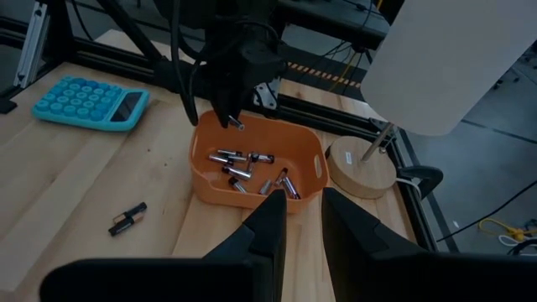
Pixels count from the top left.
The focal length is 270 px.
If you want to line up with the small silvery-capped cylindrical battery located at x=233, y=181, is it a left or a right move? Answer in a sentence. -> Relative to the end effector, the small silvery-capped cylindrical battery located at x=233, y=181 falls on the left.
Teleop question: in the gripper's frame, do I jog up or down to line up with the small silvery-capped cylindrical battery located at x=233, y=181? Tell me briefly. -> You'd move down.
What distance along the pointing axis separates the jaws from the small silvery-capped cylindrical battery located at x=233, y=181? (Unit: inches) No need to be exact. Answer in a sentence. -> Projected onto the approach axis, the distance from the fingertips to the small silvery-capped cylindrical battery located at x=233, y=181 comes to 12 inches.
